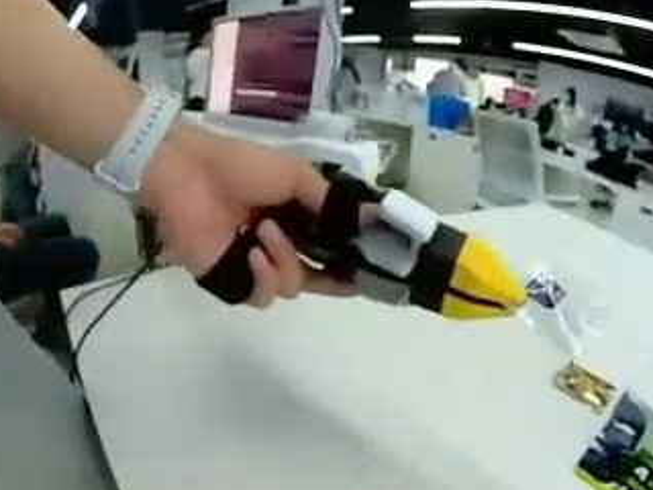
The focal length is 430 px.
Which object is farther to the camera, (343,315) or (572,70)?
(572,70)

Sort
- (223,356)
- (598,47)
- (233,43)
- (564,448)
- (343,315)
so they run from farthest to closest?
(598,47), (233,43), (343,315), (223,356), (564,448)

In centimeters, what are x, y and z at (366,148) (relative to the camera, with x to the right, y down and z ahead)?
(2.8, -6.7, 29.5)

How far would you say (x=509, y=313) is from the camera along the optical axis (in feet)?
0.760

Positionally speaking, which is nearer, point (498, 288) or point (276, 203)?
point (498, 288)

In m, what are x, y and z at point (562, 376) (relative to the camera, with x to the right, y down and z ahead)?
(0.237, 0.119, 0.368)

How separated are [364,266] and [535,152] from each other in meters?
1.789

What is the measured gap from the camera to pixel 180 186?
21.9 cm

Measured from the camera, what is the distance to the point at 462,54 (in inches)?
200.12

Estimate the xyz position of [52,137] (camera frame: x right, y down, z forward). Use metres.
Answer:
(-0.143, -0.063, 0.194)

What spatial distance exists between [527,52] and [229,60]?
5.325 metres

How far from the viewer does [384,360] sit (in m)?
0.374

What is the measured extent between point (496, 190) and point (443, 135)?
79.6 cm

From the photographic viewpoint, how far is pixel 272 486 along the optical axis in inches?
9.21

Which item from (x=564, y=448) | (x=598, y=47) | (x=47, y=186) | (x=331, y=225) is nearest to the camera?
(x=331, y=225)

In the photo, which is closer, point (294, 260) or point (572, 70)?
point (294, 260)

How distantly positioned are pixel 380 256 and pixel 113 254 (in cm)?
165.1

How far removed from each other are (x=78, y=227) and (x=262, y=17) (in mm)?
1184

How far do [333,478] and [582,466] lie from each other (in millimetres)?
196

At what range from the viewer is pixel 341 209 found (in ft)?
0.786

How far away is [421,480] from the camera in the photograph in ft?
0.815

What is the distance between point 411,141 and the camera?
3.018m

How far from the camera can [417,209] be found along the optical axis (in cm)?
23.3
